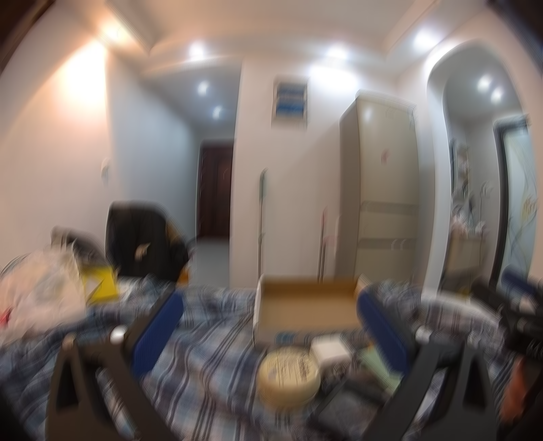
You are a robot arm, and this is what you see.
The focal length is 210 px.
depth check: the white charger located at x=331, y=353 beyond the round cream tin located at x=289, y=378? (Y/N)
Y
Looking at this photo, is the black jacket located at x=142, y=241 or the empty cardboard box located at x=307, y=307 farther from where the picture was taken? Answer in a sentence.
The black jacket is deeper.
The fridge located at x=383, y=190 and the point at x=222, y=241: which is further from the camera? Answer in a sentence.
That would be the point at x=222, y=241.
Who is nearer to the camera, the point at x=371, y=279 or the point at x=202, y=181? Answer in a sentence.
Pretty sure it's the point at x=371, y=279.
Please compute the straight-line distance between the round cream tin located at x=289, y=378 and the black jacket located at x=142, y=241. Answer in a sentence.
It's about 1.43 meters.
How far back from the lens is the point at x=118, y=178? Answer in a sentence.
I'd estimate 1.71 meters.
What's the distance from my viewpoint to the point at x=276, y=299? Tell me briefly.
Maybe 0.44 meters.
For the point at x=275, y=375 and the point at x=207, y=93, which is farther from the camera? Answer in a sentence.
The point at x=207, y=93 is the more distant one.
